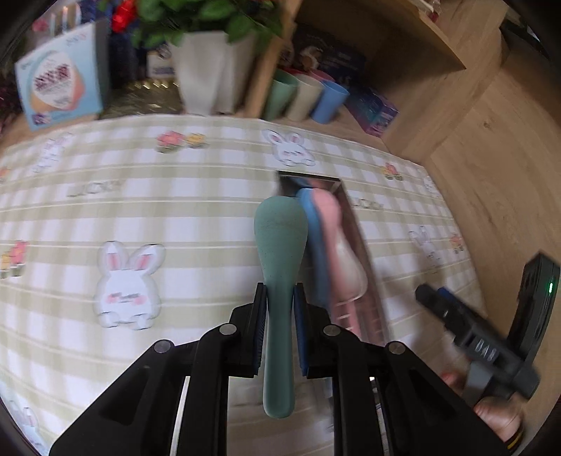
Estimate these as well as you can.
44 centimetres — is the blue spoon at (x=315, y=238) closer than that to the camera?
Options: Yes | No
Yes
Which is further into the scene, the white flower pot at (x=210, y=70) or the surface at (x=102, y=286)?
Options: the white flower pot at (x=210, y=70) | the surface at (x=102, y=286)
the white flower pot at (x=210, y=70)
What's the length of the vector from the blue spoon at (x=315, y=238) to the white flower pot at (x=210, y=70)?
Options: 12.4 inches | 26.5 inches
12.4 inches
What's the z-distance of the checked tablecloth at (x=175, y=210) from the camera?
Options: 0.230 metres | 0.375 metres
0.230 metres
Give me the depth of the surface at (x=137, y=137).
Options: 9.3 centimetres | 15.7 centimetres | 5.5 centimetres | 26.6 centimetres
26.6 centimetres
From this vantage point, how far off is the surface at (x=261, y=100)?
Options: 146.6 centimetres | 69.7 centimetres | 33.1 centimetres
33.1 centimetres
